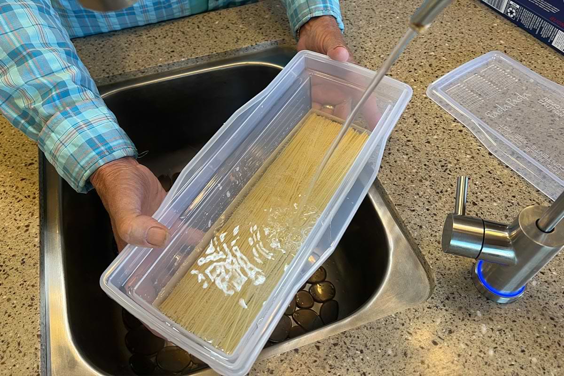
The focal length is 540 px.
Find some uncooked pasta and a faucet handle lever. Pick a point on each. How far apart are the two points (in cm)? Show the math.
Uncooked pasta: pixel (260, 235), depth ≈ 58.1 cm
Faucet handle lever: pixel (460, 195), depth ≈ 48.6 cm
Gap across the image ≈ 19.0 cm
Depth gap = 58.1 - 48.6 = 9.5 cm
Distance = √(gap across the image² + depth gap²) = √(19.0² + 9.5²) = 21.2 cm
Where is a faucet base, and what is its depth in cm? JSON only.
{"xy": [490, 290], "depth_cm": 50.3}
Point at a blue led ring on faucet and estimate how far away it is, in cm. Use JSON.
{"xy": [492, 288], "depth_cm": 50.2}
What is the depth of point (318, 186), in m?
0.606
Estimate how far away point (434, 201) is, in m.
0.580
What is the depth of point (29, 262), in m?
0.558
